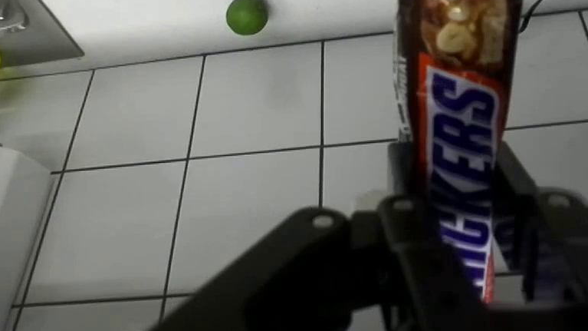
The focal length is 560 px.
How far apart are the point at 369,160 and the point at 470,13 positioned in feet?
2.074

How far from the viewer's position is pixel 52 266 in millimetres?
788

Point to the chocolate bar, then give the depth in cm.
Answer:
[464, 97], 13.5 cm

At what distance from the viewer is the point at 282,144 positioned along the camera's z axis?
2.651ft

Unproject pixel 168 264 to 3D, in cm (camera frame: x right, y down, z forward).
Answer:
(-15.8, 12.5, 74.6)

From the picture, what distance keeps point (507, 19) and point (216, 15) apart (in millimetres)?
798

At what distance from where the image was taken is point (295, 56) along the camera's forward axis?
35.42 inches

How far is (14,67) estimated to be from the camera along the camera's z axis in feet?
3.376

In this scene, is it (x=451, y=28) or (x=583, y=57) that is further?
(x=583, y=57)

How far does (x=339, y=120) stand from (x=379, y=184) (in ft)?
0.415

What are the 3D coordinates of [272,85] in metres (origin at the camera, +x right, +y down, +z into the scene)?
(-0.032, -0.125, 0.876)

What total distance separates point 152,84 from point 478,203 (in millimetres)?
857

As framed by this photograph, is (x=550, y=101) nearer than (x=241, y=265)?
No

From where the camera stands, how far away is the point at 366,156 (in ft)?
2.487

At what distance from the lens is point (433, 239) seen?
0.105 meters

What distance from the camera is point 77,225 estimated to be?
816 millimetres

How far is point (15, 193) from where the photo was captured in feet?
2.611

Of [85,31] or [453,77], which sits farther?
[85,31]
